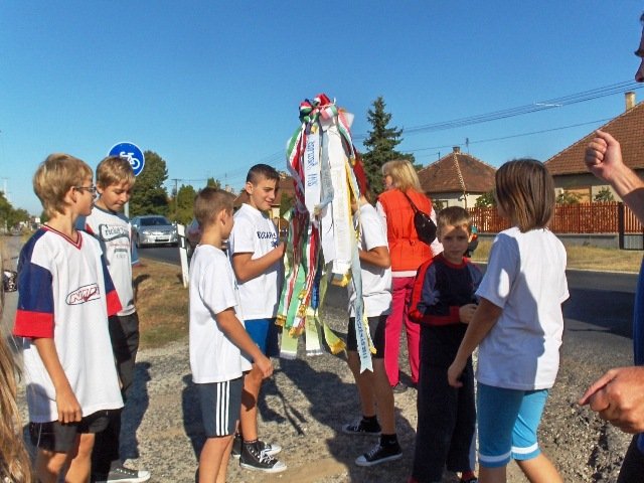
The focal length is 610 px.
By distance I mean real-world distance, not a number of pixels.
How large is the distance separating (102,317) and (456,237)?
1958 millimetres

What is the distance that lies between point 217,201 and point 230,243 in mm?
680

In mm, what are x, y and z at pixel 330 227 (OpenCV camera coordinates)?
(52, -83, 3707)

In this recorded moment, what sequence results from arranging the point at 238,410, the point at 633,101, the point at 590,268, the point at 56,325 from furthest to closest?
the point at 633,101 → the point at 590,268 → the point at 238,410 → the point at 56,325

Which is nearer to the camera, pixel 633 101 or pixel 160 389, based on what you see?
pixel 160 389

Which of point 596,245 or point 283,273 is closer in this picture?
point 283,273

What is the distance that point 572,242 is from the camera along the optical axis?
91.4 ft

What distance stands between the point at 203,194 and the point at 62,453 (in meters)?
1.50

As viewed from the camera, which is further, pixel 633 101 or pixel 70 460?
pixel 633 101

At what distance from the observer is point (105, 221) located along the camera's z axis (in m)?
4.02

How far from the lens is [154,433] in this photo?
4.70 meters

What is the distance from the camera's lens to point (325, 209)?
3725 mm

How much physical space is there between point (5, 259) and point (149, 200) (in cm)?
6022

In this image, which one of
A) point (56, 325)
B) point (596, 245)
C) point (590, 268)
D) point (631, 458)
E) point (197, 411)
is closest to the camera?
point (631, 458)

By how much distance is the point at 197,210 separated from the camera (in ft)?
11.2

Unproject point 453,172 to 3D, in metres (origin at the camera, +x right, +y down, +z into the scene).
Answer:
(10.80, -5.67, 49.84)

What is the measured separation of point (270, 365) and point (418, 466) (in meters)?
1.00

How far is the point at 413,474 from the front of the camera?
3436 mm

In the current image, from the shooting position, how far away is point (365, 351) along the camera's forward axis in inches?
144

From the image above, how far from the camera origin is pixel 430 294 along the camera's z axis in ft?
11.2

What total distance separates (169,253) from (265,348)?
23.1 meters

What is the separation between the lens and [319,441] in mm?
4344

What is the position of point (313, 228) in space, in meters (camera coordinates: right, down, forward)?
(-0.05, -0.08, 3.88)
